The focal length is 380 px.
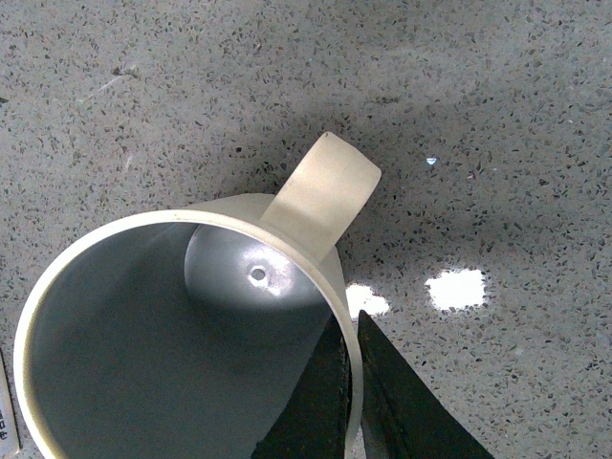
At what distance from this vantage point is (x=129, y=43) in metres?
0.191

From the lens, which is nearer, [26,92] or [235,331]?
[235,331]

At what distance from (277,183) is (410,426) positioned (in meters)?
0.140

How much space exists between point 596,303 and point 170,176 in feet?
0.690

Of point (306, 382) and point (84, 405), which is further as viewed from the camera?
point (84, 405)

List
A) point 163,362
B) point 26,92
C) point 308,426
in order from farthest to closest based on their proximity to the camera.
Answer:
point 26,92
point 163,362
point 308,426

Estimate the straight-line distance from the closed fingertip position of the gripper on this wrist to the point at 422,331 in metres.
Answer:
0.099

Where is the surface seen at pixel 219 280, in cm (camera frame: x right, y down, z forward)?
(-3.9, 2.1, 17.1)

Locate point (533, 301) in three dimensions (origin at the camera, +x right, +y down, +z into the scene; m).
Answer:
(0.104, 0.031, 0.173)

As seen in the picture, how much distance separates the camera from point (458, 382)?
0.603 feet

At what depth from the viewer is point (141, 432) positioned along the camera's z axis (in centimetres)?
10.1

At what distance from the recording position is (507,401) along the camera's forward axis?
181mm

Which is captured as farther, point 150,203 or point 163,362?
point 150,203

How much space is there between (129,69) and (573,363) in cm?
25.8

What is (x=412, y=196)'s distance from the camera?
6.93 inches

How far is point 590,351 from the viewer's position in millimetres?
171

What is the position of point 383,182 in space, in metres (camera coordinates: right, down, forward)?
(0.036, -0.024, 0.177)

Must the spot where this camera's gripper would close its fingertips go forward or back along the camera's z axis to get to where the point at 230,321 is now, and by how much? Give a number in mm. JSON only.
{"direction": "forward", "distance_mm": 70}

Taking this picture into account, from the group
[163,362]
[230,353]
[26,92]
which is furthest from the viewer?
[26,92]

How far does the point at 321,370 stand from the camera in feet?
0.246

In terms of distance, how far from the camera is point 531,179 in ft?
0.546

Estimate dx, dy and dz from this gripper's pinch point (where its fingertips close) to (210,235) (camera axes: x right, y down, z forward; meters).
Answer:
(-0.050, -0.022, 0.068)

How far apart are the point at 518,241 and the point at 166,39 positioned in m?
0.193

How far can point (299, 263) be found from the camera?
7.9 centimetres

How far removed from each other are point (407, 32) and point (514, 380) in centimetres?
16.8

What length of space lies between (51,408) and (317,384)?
2.53 inches

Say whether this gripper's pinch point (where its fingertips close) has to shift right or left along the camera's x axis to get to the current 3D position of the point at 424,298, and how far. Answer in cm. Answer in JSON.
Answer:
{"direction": "right", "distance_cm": 4.8}
